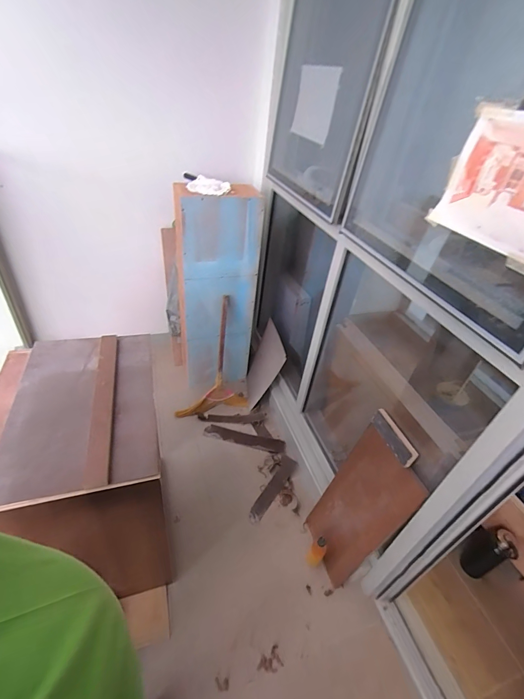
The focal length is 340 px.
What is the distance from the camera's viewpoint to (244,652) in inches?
41.93

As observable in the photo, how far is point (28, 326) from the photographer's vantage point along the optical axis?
2044 mm

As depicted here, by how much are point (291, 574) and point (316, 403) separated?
88.3cm

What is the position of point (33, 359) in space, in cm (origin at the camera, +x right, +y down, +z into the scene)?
(-71.1, 3.0, 104.4)

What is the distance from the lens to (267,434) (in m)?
1.719

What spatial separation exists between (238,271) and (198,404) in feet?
2.382

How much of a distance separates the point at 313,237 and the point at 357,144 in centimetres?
57.5

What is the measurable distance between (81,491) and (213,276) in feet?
3.529

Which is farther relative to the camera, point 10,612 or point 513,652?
point 513,652

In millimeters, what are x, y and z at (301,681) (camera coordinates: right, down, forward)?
(120, 1008, 1020)

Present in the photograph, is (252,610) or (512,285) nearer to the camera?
(512,285)

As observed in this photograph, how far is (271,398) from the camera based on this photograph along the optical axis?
1783 mm

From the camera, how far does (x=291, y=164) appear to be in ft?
4.845

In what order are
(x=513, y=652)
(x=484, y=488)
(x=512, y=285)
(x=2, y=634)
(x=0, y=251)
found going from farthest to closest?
(x=0, y=251), (x=513, y=652), (x=484, y=488), (x=512, y=285), (x=2, y=634)

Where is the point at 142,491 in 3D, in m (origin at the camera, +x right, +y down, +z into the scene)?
(-0.277, 0.332, 0.783)

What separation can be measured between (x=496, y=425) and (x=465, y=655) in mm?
949

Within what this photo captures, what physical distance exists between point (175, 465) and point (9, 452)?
2.797 ft

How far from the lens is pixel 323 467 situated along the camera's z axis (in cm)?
149.9

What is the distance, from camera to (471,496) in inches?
31.29

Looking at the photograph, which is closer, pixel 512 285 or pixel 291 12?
pixel 512 285

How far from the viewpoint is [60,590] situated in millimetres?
307

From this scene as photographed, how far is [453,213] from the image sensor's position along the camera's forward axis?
0.687 meters

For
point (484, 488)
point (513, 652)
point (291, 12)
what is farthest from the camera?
point (291, 12)
